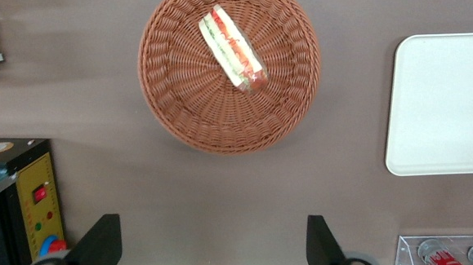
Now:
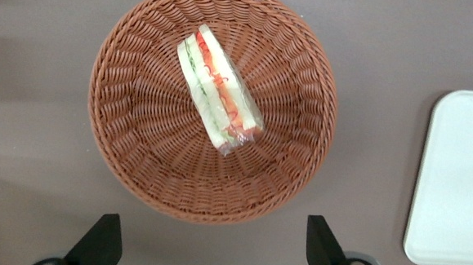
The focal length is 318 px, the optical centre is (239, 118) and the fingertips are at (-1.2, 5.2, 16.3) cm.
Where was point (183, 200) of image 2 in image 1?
[213, 139]
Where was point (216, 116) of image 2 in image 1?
[233, 65]
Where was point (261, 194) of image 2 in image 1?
[271, 128]
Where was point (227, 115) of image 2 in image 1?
[241, 64]
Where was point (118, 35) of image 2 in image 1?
[156, 18]
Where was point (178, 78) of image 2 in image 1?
[201, 47]
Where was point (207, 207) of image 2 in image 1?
[231, 143]
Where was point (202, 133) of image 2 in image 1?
[222, 87]
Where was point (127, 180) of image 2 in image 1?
[171, 127]
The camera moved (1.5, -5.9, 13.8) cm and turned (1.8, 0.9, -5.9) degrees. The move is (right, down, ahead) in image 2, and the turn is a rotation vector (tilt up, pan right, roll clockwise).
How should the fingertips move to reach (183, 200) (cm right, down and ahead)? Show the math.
Match in image 1: (213, 139)
Lens distortion: small
Corrected for the turn = (213, 139) rotated by (-1.8, -0.9, 5.9) degrees = (205, 146)
Shift in y = 146 − 200 = -54 px
Pixels from centre = 146 − 118 = 28 px
Depth = (focal length × move down − pixels from centre × move ahead) / shift = (318 × (-5.9) − 28 × 13.8) / (-54) = (-1876.2 − 386.4) / (-54) = -2262.6 / (-54) = 41.9 cm
Right of the camera = (x − centre x) × depth / focal length = (183 − 239) × 41.9 / 318 = -7.4 cm
Down from the camera = (y − centre y) × depth / focal length = (200 − 118) × 41.9 / 318 = 10.8 cm
From the fingertips = (right, down, depth) − fingertips = (-7.4, 10.8, 41.9) − (-1.2, 5.2, 16.3) = (-6.2, 5.6, 25.6) cm
Between the fingers? no
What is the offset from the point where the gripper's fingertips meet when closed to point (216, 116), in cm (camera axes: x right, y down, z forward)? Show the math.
Match in image 1: (233, 65)
Lens distortion: small
Corrected for the turn = (233, 65) rotated by (-1.8, -0.9, 5.9) degrees = (233, 75)
Shift in y = 75 − 116 = -41 px
Pixels from centre = 75 − 118 = -43 px
Depth = (focal length × move down − pixels from centre × move ahead) / shift = (318 × (-5.9) − (-43) × 13.8) / (-41) = (-1876.2 − (-593.4)) / (-41) = -1282.8 / (-41) = 31.3 cm
Right of the camera = (x − centre x) × depth / focal length = (216 − 239) × 31.3 / 318 = -2.3 cm
Down from the camera = (y − centre y) × depth / focal length = (116 − 118) × 31.3 / 318 = -0.2 cm
From the fingertips = (right, down, depth) − fingertips = (-2.3, -0.2, 31.3) − (-1.2, 5.2, 16.3) = (-1.1, -5.4, 15.0) cm
Between the fingers? no
